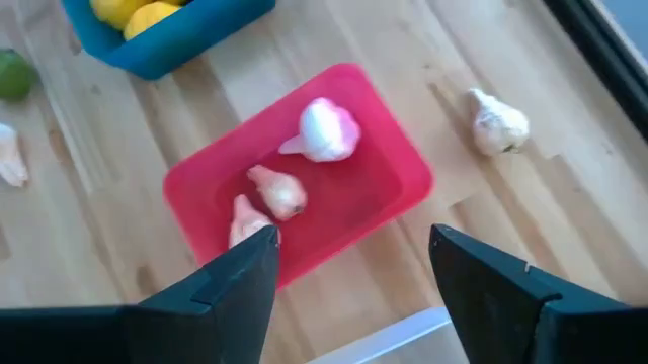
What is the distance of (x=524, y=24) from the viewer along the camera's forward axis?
318 mm

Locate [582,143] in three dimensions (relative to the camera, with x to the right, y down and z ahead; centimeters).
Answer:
(23.1, -3.6, 29.8)

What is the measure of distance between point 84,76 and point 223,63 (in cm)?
15.6

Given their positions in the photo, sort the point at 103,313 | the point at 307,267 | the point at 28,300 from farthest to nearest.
1. the point at 28,300
2. the point at 307,267
3. the point at 103,313

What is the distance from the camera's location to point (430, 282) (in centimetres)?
29.4

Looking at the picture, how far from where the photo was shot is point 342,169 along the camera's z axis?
314mm

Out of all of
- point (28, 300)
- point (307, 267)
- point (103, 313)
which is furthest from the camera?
point (28, 300)

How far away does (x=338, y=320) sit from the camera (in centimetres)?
29.6

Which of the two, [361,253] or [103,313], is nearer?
[103,313]

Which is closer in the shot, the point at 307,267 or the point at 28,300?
the point at 307,267

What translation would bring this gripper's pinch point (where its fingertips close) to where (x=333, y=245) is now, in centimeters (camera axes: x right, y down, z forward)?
(-0.8, 3.9, 19.5)

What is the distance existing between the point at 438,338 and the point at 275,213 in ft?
0.592

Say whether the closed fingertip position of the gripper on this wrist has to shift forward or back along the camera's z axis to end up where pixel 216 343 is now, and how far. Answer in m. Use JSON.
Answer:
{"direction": "back", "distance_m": 0.051}

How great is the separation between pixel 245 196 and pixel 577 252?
0.999ft

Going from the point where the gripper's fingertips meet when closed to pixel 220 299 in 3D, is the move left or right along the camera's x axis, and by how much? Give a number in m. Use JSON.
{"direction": "left", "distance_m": 0.031}

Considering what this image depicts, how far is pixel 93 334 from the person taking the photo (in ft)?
0.112

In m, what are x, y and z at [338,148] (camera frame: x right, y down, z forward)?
(0.006, -0.028, 0.268)

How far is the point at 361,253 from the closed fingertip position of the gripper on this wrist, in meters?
0.200

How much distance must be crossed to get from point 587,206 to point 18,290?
0.548m

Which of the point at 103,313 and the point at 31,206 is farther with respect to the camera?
the point at 31,206

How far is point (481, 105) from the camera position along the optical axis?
0.295 metres

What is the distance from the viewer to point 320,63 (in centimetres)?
33.2

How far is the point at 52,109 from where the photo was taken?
349mm

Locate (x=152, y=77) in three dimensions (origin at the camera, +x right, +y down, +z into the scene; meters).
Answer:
(-0.184, -0.109, 0.337)

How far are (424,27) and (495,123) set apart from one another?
0.126 meters

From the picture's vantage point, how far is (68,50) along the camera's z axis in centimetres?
35.8

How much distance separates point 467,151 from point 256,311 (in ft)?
0.908
